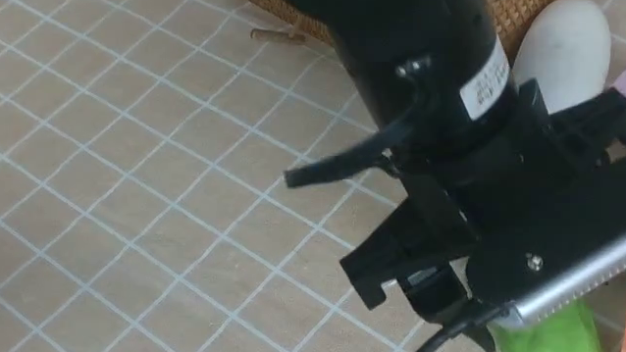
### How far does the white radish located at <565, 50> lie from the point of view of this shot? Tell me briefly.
Approximately 54.8 centimeters.

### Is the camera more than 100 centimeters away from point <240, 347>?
No

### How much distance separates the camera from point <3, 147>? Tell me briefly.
I'd say 68.1 centimeters.

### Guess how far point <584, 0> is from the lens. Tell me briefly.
58.2 centimeters from the camera.

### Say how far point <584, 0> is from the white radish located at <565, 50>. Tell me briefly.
That's roughly 5.4 centimeters.

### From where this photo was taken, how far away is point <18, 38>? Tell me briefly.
Depth: 76.4 centimeters.

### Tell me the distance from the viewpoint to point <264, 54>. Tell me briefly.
68.4 centimeters.

